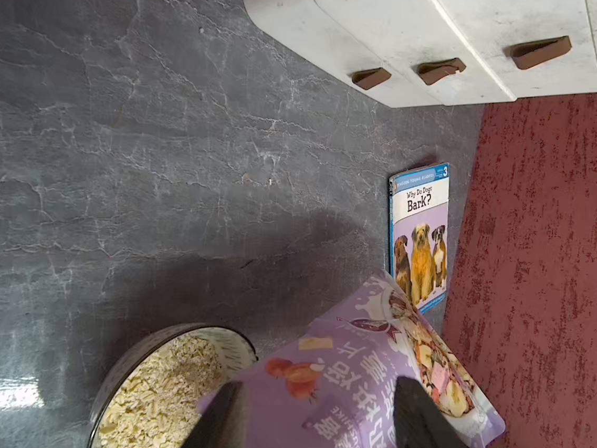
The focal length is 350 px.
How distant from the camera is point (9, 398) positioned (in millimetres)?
228

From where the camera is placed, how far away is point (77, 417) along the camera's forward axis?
0.839 ft

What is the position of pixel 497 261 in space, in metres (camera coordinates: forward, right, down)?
(0.701, 0.405, 0.069)

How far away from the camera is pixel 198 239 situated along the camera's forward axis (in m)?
0.298

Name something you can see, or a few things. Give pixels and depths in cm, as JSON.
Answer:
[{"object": "pouch", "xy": [328, 407], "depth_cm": 21.9}]

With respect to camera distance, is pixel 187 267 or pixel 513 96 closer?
pixel 187 267

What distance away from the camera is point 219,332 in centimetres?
25.7

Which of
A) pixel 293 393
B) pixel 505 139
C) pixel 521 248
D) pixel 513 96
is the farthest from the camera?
pixel 505 139

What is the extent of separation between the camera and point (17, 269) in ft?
0.719

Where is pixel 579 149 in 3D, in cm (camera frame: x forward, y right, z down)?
(63.9, 54.1, -13.4)

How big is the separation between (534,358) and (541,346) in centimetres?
2.3

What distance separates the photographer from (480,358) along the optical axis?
0.691 m

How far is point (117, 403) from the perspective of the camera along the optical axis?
238 millimetres

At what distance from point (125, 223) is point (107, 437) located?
12.7 centimetres

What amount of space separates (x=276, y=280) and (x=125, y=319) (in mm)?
141

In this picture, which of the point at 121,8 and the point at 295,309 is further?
the point at 295,309

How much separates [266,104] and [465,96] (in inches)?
8.68

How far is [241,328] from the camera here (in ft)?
1.123
